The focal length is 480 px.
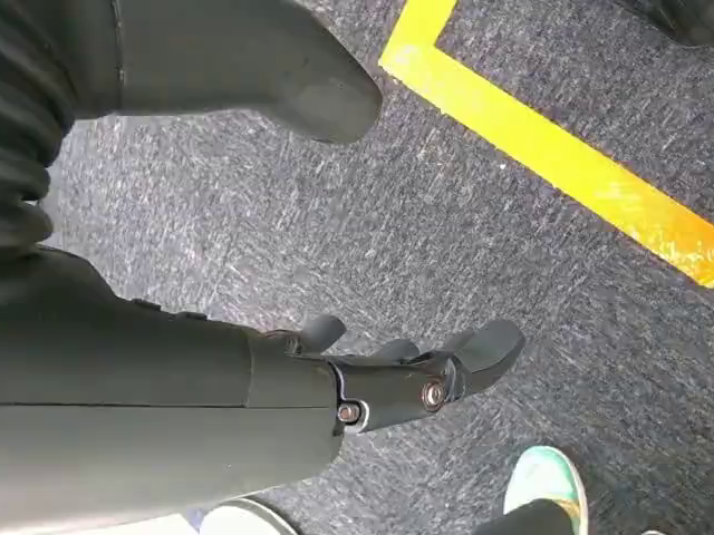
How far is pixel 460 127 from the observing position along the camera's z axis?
0.71 meters

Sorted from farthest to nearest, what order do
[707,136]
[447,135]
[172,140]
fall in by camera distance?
[172,140], [447,135], [707,136]

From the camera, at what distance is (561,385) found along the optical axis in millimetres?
740

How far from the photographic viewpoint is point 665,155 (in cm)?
58.4

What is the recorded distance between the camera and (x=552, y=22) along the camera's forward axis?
608mm

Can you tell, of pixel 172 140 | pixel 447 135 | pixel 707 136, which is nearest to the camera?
pixel 707 136

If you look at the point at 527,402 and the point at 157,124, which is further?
the point at 157,124

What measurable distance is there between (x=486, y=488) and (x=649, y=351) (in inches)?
15.66

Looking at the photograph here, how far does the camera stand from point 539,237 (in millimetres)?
695

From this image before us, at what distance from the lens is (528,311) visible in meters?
0.74

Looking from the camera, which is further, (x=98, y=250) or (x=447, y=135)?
(x=98, y=250)

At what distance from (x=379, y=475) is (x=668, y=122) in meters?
0.82

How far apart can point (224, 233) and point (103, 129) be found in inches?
15.37

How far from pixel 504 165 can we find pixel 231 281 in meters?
0.63

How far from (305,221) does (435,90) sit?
0.34 m

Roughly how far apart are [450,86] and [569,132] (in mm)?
184

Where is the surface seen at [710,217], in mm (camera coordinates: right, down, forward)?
(449, -63, 578)

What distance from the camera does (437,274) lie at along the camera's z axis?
800 mm

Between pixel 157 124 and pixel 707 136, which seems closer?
pixel 707 136

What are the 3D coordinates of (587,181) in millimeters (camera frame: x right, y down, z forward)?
(317, -119, 641)

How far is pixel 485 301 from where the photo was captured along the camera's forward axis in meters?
0.77

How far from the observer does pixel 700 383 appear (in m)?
0.63

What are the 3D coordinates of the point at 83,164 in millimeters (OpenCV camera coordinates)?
(-646, -245, 1189)
